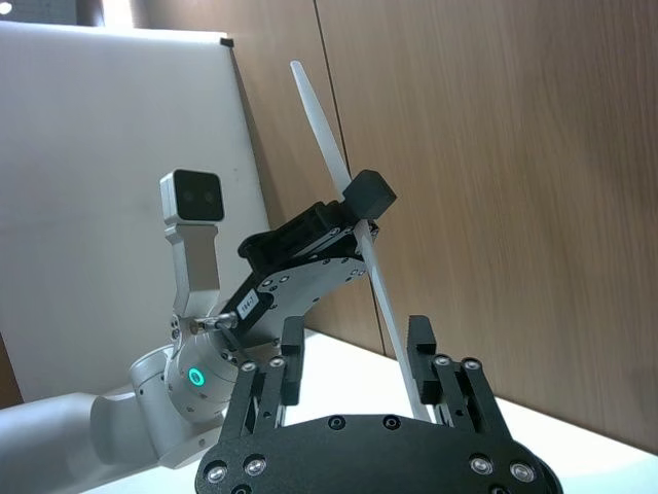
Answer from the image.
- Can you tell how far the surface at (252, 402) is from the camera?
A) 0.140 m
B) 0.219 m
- A) 0.140 m
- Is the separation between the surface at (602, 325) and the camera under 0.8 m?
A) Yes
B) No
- A) Yes
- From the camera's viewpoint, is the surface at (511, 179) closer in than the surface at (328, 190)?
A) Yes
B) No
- A) Yes
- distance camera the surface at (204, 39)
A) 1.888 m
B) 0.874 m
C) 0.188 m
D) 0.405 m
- B) 0.874 m
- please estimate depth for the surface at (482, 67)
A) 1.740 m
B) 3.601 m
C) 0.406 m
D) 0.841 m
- C) 0.406 m
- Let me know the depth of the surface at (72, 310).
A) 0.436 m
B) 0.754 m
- B) 0.754 m
